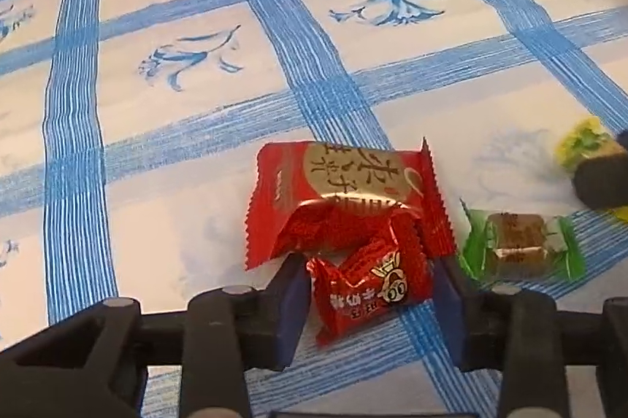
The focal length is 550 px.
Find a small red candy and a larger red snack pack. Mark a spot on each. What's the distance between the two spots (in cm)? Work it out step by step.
Small red candy: at (387, 273), depth: about 15.6 cm
Larger red snack pack: at (322, 197), depth: about 16.3 cm
Offset in the image plane: about 2.9 cm
Depth offset = 16.3 - 15.6 = 0.7 cm
Distance = sqrt(offset in the image plane^2 + depth offset^2) = sqrt(2.9^2 + 0.7^2) = 3.0 cm
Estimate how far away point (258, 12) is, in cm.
29.0
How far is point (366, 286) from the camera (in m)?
0.154
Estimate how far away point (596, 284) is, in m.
0.171
